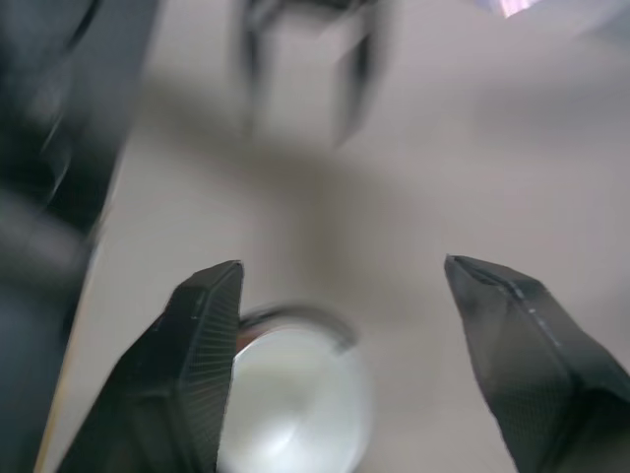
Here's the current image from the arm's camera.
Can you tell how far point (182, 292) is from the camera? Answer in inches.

2.9

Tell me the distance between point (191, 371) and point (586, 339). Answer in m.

0.063

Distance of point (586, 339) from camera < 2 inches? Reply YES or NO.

NO

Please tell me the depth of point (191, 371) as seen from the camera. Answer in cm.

6.2

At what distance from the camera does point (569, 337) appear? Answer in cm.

6.2

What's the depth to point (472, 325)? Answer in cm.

8.6

